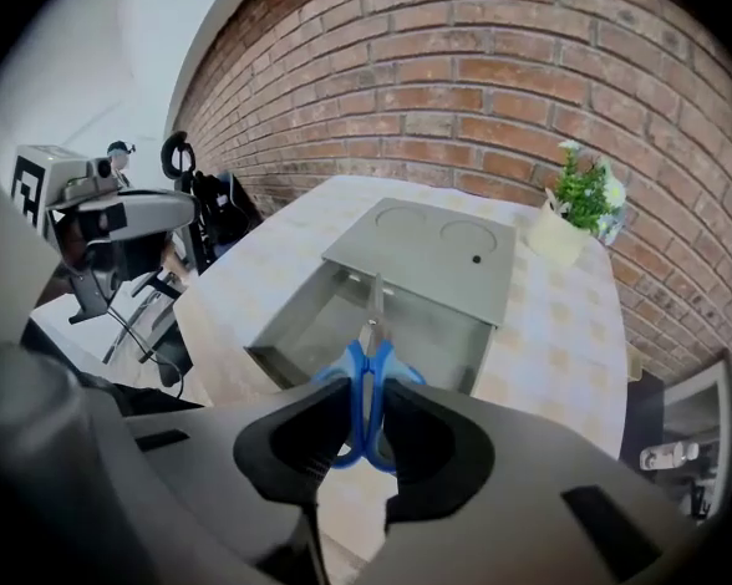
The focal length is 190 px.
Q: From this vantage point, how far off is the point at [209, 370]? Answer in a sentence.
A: The distance between the lens and the point at [209, 370] is 24.7 centimeters.
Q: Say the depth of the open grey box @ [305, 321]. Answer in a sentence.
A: The picture puts the open grey box @ [305, 321] at a depth of 26.4 centimeters.
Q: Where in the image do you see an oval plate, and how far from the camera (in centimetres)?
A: I can't find the oval plate in this picture.
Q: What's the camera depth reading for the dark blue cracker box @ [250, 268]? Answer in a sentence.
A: I don't see a dark blue cracker box.
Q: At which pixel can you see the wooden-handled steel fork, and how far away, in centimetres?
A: I'd need a view that shows the wooden-handled steel fork, and this one doesn't.
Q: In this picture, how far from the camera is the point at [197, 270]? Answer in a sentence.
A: The point at [197, 270] lies at roughly 90.7 centimeters from the camera.
